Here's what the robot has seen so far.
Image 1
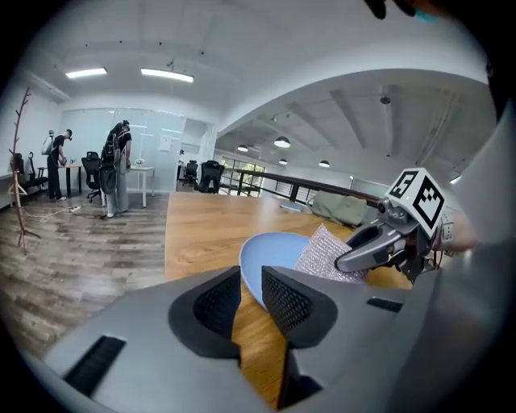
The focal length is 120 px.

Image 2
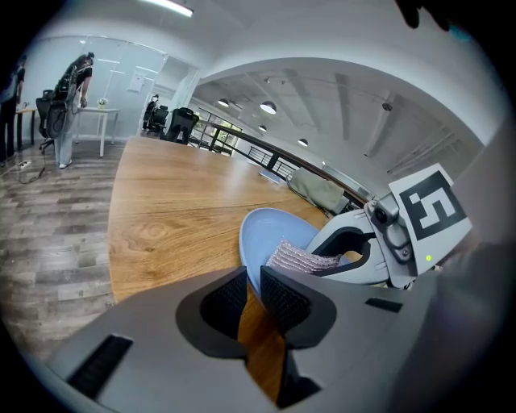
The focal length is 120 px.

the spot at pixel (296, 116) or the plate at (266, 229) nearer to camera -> plate at (266, 229)
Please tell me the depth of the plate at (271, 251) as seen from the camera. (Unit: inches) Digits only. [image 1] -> 10.6
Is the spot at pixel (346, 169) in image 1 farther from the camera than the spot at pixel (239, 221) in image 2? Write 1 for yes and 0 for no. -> 1
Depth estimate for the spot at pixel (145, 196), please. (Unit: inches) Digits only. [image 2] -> 6.1
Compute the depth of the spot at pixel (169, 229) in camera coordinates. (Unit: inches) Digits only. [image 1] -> 10.6
